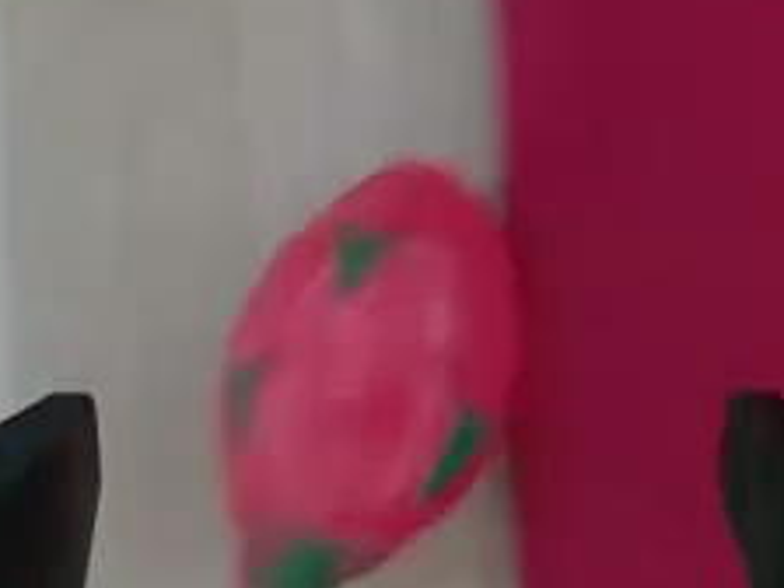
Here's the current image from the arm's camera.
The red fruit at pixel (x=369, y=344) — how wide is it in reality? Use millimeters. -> 56 mm
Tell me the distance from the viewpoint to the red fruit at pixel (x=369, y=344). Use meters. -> 0.166 m
